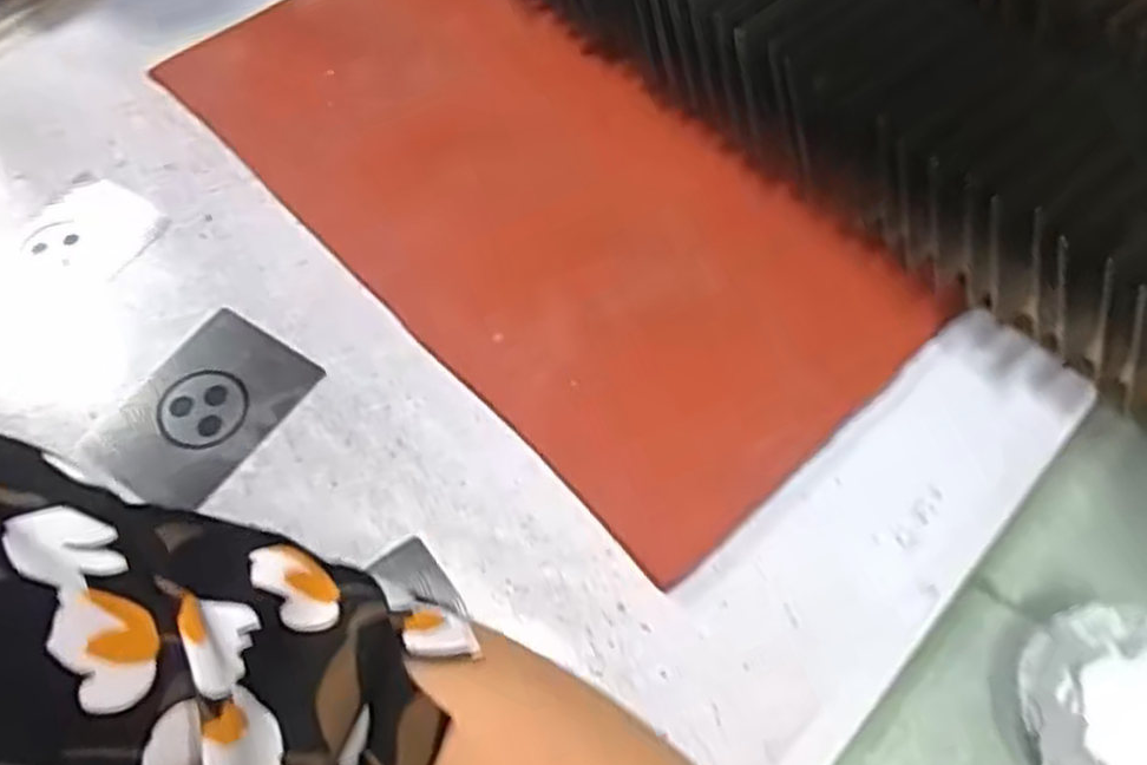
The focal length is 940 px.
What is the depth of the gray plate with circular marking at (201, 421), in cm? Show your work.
Endpoints: (278, 339), (127, 490)
Physical span ≈ 9.0 cm
Span in pixels = sqrt((278 - 127)^2 + (490 - 339)^2) = 214 px
Depth = focal length * physical span / span in pixels = 940 * 9.0 / 214 = 39.5 cm
